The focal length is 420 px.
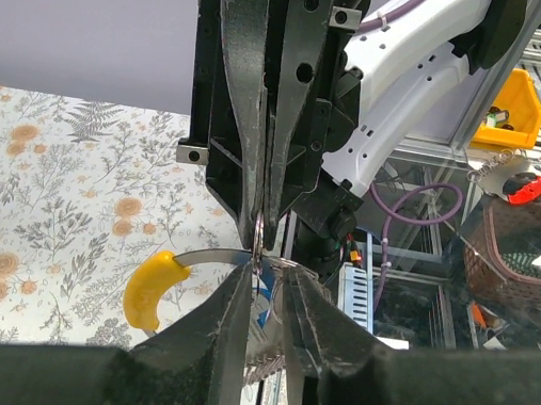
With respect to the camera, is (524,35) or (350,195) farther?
(524,35)

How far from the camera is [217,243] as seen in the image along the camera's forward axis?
60.7 centimetres

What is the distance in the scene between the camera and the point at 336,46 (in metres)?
0.22

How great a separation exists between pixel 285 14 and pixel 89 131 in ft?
2.14

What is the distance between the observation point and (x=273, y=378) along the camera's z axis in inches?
18.98

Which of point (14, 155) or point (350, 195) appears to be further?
point (14, 155)

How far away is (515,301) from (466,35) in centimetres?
37.7

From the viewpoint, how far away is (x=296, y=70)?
18.3cm

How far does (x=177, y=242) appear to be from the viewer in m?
0.60

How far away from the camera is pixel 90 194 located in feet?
2.13

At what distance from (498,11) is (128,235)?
52.8 centimetres

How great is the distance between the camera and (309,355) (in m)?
0.07

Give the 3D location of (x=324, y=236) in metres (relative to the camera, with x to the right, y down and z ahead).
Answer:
(0.067, 0.042, 0.512)

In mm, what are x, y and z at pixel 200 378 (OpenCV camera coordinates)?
(-8, 21, 48)

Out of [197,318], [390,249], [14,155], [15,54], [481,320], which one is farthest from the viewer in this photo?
[15,54]

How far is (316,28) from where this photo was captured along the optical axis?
0.19m

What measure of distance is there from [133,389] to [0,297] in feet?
1.97

